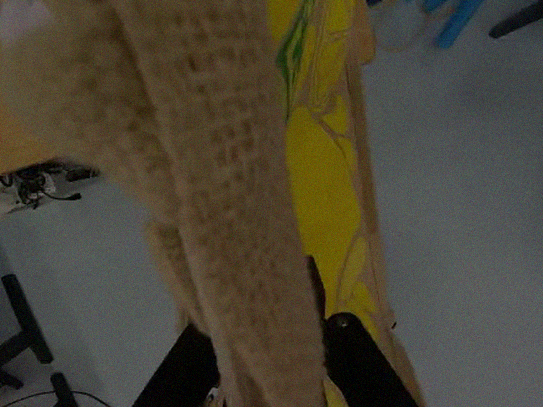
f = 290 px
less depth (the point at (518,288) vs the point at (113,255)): point at (518,288)
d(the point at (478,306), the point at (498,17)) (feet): 4
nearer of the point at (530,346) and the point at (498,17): point at (498,17)
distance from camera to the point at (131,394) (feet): 6
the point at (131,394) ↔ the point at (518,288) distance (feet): 7
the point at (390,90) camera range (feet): 4
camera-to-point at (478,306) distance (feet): 4
